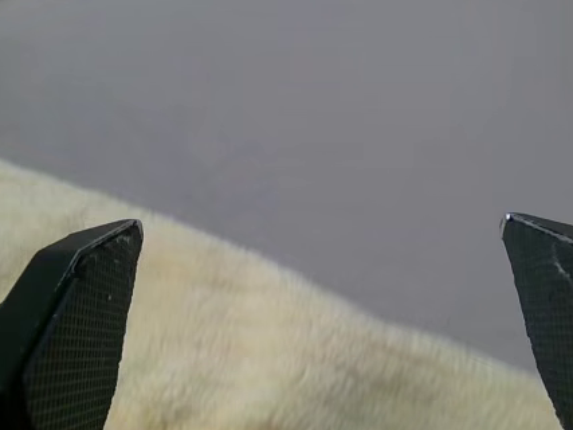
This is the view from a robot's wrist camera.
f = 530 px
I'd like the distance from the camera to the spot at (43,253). 7.6 centimetres
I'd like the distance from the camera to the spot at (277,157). 28.7 centimetres
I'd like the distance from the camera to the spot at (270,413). 17.6 centimetres
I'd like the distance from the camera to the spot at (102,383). 8.2 centimetres
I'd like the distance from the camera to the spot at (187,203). 26.1 centimetres
